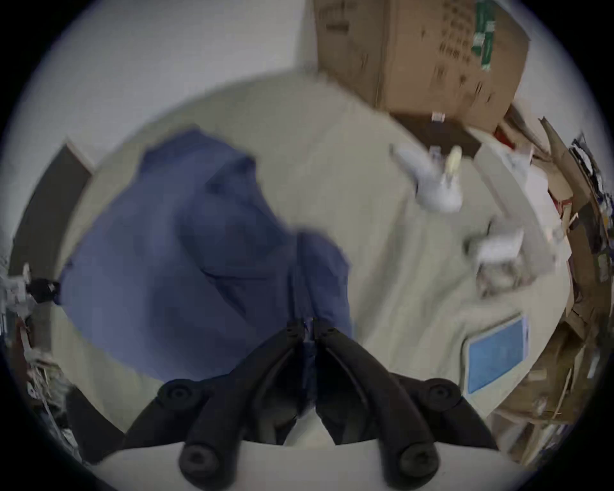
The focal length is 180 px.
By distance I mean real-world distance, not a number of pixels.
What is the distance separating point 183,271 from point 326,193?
17.4 centimetres

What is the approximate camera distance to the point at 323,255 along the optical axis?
15.3 centimetres

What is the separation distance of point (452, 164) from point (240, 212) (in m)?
0.28

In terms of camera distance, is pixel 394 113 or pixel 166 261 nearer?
pixel 166 261

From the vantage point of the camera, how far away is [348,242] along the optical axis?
0.17 metres

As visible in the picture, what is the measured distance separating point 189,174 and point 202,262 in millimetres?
133

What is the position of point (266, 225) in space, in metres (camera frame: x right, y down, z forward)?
(-0.039, -0.019, 0.171)

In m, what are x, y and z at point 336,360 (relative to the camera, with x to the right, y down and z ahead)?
(0.013, 0.049, 0.068)

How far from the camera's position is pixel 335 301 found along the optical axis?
13.8cm

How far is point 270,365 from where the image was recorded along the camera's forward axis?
6.4 cm

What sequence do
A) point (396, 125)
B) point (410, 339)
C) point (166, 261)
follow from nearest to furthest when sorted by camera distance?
point (410, 339) → point (166, 261) → point (396, 125)

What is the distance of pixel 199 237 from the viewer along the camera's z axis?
6.53 inches

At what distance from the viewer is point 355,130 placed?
0.781 feet

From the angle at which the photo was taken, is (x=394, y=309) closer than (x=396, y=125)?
Yes

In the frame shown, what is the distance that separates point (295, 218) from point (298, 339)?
0.12 metres

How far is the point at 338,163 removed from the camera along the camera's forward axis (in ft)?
0.69

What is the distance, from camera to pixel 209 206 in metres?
0.18

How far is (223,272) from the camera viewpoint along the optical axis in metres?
0.15

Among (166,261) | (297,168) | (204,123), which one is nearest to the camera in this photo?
(166,261)

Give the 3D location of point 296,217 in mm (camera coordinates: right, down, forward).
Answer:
(-11, -29, 183)

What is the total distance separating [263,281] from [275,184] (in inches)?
4.51

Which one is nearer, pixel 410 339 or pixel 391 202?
pixel 410 339

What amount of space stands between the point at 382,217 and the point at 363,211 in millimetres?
21
